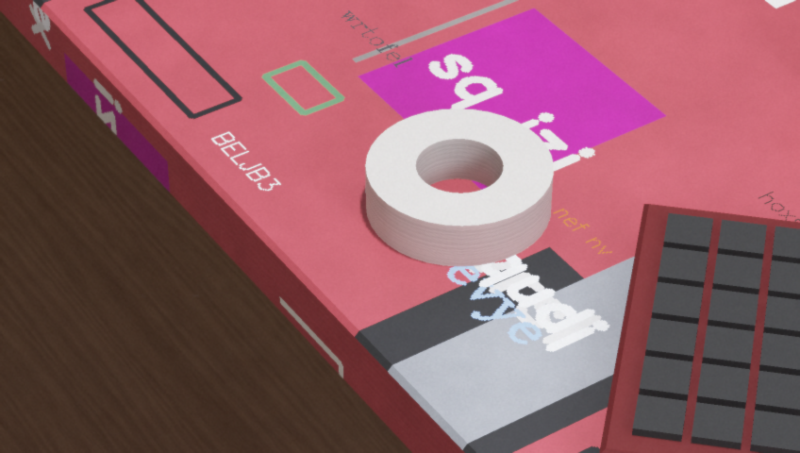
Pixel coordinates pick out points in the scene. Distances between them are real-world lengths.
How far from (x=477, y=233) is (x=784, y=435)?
14.1cm

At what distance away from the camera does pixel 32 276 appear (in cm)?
223.9

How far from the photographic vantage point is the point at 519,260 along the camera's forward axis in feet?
2.864

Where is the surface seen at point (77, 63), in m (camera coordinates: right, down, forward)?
(-0.130, -0.066, 0.983)

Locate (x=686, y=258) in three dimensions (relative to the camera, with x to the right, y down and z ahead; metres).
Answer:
(0.100, 0.011, 0.848)

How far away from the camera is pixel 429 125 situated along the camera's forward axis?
0.902 meters

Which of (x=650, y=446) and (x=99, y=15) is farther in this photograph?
(x=99, y=15)

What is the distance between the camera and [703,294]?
838 millimetres

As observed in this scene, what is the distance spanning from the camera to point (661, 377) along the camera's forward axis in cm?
80.2

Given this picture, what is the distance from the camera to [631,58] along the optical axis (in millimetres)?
968

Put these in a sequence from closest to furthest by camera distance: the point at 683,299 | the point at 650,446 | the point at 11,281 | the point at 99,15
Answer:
the point at 650,446, the point at 683,299, the point at 99,15, the point at 11,281

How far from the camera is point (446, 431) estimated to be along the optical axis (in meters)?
0.809

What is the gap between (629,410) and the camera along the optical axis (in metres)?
0.794

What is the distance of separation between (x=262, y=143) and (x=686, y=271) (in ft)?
0.585

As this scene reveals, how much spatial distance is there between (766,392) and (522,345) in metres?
0.089

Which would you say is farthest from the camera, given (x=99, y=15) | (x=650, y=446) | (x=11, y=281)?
(x=11, y=281)

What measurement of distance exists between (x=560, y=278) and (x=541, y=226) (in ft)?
0.082

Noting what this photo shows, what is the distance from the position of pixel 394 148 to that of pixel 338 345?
0.263 ft

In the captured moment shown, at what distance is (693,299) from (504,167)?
0.094 meters

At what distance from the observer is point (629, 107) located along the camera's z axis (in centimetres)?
94.3

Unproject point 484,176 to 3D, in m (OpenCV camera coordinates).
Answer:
(0.031, -0.018, 0.904)

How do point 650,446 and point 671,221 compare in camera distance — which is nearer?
point 650,446
